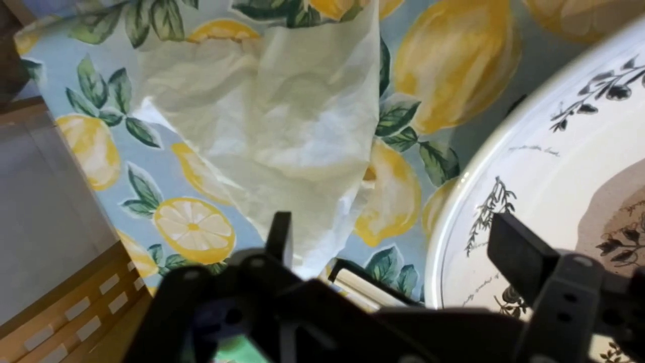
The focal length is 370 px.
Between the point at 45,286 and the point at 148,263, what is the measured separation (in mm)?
1254

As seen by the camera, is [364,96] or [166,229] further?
[166,229]

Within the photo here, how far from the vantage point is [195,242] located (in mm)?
348

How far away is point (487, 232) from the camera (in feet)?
0.778

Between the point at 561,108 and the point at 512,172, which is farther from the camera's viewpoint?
the point at 512,172

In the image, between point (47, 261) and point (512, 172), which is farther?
point (47, 261)

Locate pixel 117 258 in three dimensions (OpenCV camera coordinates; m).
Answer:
(-0.385, 0.142, 0.689)

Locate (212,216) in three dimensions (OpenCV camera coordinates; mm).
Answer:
(-98, 30, 327)

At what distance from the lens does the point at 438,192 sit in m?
0.265

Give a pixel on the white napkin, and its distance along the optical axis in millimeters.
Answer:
(297, 116), 219 millimeters

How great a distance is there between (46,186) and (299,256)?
55.57 inches

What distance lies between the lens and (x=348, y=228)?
0.243 m

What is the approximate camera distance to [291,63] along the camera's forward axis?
22.4 cm

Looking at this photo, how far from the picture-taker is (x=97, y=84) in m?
0.287

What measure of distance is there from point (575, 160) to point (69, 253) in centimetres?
161.5

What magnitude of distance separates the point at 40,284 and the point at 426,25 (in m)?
1.563

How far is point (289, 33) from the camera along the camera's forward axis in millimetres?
228

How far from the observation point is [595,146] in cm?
21.0

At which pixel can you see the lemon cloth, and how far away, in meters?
(196, 226), 0.338 meters
